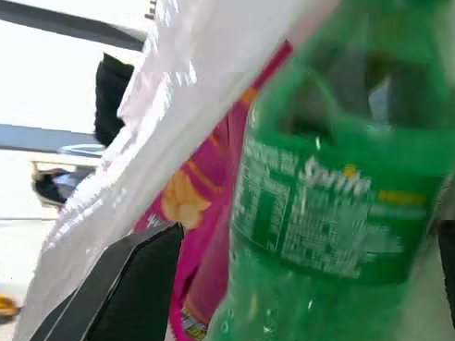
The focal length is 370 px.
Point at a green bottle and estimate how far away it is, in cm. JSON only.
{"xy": [349, 156], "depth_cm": 7.8}
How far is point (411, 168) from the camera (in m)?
0.083
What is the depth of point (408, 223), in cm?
8.7
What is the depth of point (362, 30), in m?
0.091
